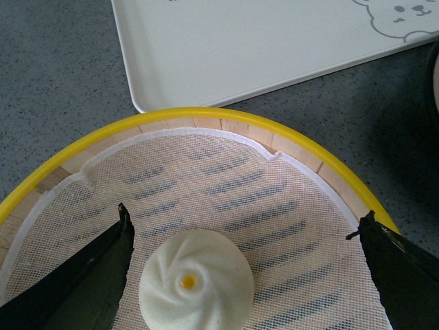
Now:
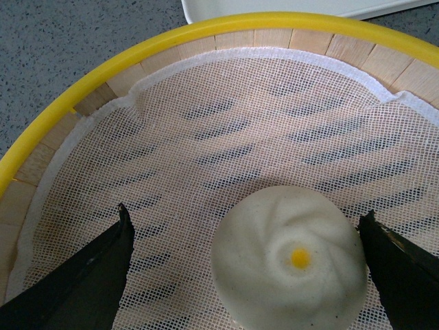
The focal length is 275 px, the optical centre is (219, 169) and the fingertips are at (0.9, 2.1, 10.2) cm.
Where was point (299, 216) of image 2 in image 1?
[193, 251]
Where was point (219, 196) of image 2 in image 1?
[153, 242]
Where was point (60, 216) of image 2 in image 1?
[29, 270]
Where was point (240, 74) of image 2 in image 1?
[166, 147]
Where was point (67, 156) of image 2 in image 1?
[34, 221]
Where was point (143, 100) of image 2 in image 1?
[94, 173]
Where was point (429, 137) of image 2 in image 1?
[304, 182]
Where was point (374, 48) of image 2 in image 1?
[249, 126]
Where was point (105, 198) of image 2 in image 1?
[65, 251]
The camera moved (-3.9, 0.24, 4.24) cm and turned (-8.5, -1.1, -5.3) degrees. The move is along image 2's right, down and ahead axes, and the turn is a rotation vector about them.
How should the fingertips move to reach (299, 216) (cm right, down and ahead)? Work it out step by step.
Same point in image 1: (193, 251)
Lens distortion: small
With the camera's turn undone = (193, 251) rotated by (8.5, 1.1, 5.3) degrees = (194, 206)
Parallax in x = 194 - 299 = -105 px
Pixels from centre = 194 - 219 = -25 px
Depth = (focal length * move right - pixels from centre * move ahead) / parallax = (275 * (-3.9) - (-25) * 4.24) / (-105) = (-1072.5 - (-106)) / (-105) = -966.5 / (-105) = 9.2 cm
Right of the camera = (x - centre x) * depth / focal length = (299 - 219) * 9.2 / 275 = 2.7 cm
Down from the camera = (y - centre y) * depth / focal length = (216 - 169) * 9.2 / 275 = 1.6 cm
Offset = (right, down, depth) - fingertips = (2.7, 1.6, 9.2) - (0.9, 2.1, 10.2) = (1.8, -0.5, -1.0) cm
Between the fingers? maybe
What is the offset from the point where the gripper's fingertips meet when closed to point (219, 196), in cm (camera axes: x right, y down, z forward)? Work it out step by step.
Same point in image 1: (153, 242)
Lens distortion: small
With the camera's turn undone = (153, 242) rotated by (8.5, 1.1, 5.3) degrees = (156, 194)
Parallax in x = 156 - 219 = -63 px
Pixels from centre = 156 - 219 = -63 px
Depth = (focal length * move right - pixels from centre * move ahead) / parallax = (275 * (-3.9) - (-63) * 4.24) / (-63) = (-1072.5 - (-267.12)) / (-63) = -805.38 / (-63) = 12.8 cm
Right of the camera = (x - centre x) * depth / focal length = (219 - 219) * 12.8 / 275 = 0.0 cm
Down from the camera = (y - centre y) * depth / focal length = (196 - 169) * 12.8 / 275 = 1.3 cm
Offset = (right, down, depth) - fingertips = (0.0, 1.3, 12.8) - (0.9, 2.1, 10.2) = (-0.9, -0.8, 2.6) cm
Between the fingers? no
